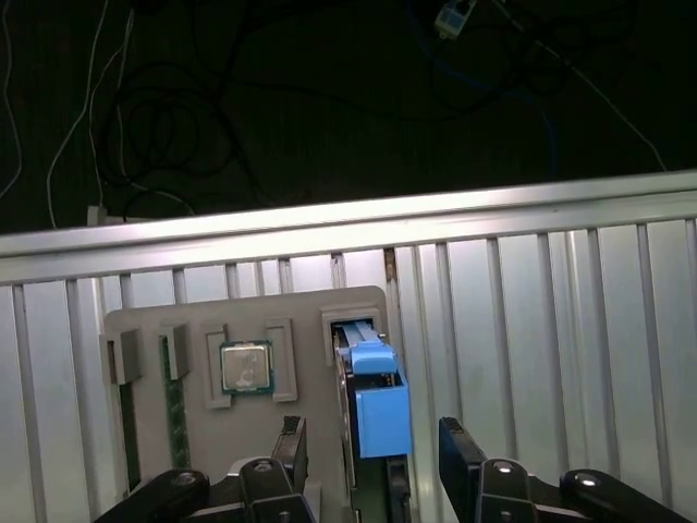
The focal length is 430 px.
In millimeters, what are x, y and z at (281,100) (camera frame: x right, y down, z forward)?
(-177, -440, 1137)

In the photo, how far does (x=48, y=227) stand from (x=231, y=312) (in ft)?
3.644

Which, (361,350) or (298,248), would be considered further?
(298,248)

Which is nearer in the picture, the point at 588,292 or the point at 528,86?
the point at 588,292

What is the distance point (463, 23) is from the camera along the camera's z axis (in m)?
1.138

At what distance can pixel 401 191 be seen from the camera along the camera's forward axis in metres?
1.149

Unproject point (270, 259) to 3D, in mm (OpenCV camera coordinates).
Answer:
(-58, -5, 322)

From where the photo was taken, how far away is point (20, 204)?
114.2 centimetres

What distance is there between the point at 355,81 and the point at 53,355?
3.356 feet

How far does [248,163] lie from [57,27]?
0.627 metres

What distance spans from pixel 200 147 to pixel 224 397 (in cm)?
97.8

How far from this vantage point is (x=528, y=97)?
1.155 meters

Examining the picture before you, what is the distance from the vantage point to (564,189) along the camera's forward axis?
0.327 metres

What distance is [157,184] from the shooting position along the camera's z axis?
3.745 ft

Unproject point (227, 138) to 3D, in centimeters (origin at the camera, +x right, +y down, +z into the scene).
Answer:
(-32.2, -34.0, 113.8)

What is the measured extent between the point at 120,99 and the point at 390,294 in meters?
1.132

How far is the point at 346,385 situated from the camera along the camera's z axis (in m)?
0.173

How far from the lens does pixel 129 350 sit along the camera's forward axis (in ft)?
0.973

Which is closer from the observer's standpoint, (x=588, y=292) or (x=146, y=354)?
(x=146, y=354)

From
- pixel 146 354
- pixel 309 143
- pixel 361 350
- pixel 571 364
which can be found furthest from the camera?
pixel 309 143

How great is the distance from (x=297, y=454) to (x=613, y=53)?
1423 millimetres

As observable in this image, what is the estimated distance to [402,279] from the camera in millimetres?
326

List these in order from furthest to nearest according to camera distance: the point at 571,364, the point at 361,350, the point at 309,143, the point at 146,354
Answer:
1. the point at 309,143
2. the point at 571,364
3. the point at 146,354
4. the point at 361,350
